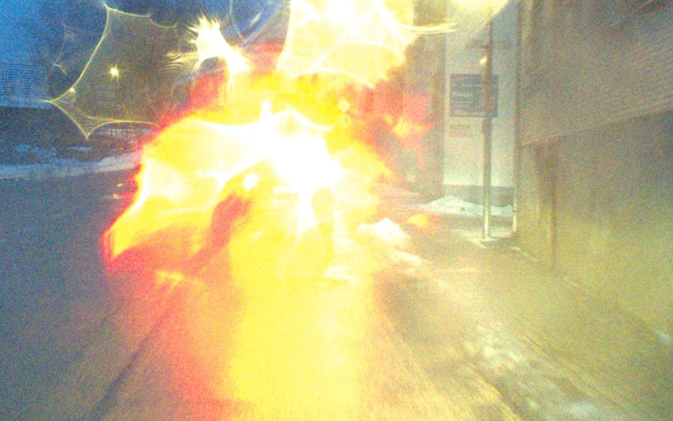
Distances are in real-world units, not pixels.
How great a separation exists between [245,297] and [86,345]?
2.87m

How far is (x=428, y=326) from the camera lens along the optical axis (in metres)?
9.85

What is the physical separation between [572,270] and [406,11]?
35.8 meters

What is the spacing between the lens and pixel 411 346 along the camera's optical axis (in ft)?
28.3

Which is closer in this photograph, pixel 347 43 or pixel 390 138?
pixel 390 138

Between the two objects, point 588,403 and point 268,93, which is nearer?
point 588,403

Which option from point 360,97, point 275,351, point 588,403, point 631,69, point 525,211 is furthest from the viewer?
point 360,97

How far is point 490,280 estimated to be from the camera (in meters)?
12.1

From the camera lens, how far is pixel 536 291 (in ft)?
36.6

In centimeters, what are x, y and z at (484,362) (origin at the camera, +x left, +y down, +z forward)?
(-112, 110, 797)

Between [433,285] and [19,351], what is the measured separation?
525cm

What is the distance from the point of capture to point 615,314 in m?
9.74

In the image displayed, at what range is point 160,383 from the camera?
7.16m

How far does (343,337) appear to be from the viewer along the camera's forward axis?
9.21 meters

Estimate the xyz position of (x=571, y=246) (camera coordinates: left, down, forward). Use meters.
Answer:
(-2.84, 0.42, 12.63)

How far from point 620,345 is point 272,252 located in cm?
952

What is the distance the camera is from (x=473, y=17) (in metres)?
26.4

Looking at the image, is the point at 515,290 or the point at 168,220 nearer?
the point at 515,290

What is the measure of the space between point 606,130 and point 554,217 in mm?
3525

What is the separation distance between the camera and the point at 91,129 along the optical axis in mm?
75403

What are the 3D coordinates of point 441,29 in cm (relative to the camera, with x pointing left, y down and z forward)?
(-276, -453, 2702)

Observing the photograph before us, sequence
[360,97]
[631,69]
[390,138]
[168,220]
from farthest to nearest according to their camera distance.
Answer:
[360,97], [390,138], [168,220], [631,69]

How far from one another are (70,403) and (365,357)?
2.54m
